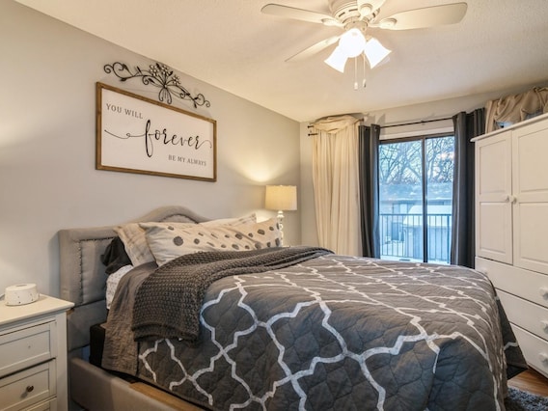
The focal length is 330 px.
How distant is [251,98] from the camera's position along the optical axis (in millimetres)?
3516

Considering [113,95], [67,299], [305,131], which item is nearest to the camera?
[67,299]

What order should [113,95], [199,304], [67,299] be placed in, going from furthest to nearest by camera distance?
[113,95]
[67,299]
[199,304]

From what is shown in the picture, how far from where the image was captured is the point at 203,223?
2.66 m

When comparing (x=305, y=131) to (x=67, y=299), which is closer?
(x=67, y=299)

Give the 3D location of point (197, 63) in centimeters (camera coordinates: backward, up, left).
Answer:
(-262, 113, 61)

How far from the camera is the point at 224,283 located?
155 cm

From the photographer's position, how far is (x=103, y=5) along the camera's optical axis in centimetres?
186

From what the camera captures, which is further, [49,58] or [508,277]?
[508,277]

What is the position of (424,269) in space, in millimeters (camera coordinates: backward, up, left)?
(-1973, -386, -907)

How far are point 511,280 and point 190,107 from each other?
117 inches

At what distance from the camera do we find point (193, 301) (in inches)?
57.8

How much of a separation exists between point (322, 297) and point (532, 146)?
2139mm

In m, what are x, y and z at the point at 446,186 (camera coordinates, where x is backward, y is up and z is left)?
(-3.70, 0.21, -1.94)

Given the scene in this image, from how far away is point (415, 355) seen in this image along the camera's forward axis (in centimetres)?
98

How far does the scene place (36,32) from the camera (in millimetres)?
1898

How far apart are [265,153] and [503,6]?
8.07 feet

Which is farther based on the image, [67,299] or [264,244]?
[264,244]

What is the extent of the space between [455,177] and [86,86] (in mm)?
3439

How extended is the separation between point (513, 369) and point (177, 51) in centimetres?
292

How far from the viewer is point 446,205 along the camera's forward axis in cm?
372

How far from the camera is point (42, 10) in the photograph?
6.24 feet

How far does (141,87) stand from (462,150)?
3107 mm
